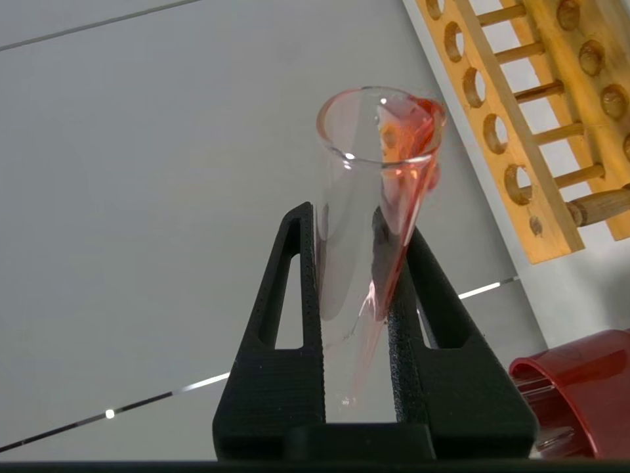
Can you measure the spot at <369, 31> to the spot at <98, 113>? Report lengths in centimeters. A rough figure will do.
approx 31 centimeters
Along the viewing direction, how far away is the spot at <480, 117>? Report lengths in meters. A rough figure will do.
I'd say 0.23 meters.
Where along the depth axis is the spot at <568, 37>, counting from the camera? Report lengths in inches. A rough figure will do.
Approximately 10 inches.
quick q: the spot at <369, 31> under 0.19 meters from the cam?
No.
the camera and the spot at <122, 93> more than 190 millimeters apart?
Yes.
